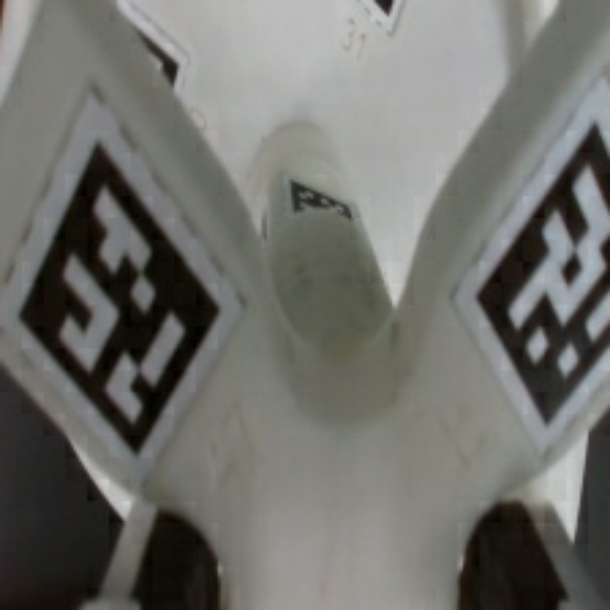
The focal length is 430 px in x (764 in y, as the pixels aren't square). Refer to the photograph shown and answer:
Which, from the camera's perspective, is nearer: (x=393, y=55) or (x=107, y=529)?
(x=393, y=55)

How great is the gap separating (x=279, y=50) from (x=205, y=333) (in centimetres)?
11.6

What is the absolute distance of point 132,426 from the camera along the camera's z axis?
0.062m

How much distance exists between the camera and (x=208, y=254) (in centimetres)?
5.7

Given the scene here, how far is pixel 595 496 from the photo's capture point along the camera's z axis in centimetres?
24.8

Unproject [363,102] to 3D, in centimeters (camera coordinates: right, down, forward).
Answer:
(2.2, -4.4, 17.1)

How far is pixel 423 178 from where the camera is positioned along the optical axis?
0.174 m

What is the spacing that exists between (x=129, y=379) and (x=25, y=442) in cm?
16.0

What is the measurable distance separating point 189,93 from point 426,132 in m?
0.093

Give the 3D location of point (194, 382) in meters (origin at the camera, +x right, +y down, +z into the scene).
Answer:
(-0.016, 0.007, 0.061)

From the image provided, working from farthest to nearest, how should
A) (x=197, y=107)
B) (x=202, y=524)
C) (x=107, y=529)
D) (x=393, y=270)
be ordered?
1. (x=107, y=529)
2. (x=393, y=270)
3. (x=197, y=107)
4. (x=202, y=524)

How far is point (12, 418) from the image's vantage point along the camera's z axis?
181 millimetres

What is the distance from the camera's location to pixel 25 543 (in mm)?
196

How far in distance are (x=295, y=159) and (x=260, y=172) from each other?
0.048ft

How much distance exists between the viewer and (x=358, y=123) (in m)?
0.173

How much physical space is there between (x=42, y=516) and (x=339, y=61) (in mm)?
172

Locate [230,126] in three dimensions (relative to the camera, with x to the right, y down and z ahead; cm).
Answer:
(-3.0, -3.7, 16.1)

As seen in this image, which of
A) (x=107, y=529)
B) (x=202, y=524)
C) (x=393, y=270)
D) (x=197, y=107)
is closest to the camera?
(x=202, y=524)

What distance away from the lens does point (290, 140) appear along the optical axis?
16.3cm

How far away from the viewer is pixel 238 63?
16.0 centimetres

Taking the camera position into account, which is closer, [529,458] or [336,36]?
[529,458]
